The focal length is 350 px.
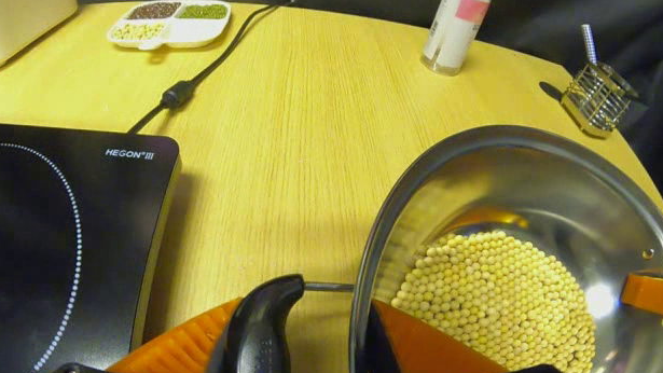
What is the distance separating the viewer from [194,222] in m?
0.22

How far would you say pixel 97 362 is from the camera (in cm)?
10.8

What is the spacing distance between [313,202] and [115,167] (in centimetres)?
14.0

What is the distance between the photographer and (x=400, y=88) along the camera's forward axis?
38.1cm

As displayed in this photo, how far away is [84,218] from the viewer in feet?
0.50

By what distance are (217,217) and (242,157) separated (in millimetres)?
64

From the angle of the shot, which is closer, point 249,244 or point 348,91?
point 249,244

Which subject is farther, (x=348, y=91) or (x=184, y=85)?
(x=348, y=91)

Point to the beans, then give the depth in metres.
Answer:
(496, 300), 0.190 metres

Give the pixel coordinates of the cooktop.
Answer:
(16, 262)

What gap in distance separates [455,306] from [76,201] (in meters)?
0.23

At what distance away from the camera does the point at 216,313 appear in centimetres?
12.3

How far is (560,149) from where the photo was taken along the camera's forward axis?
190 mm

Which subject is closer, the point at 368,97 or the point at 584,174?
the point at 584,174

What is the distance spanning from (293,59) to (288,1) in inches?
8.49

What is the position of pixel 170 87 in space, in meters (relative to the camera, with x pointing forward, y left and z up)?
(0.308, 0.162, 0.111)

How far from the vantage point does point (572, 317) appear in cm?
18.6

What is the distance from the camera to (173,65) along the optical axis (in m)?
0.33

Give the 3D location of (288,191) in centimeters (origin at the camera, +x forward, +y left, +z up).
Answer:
(25.5, 3.2, -0.4)
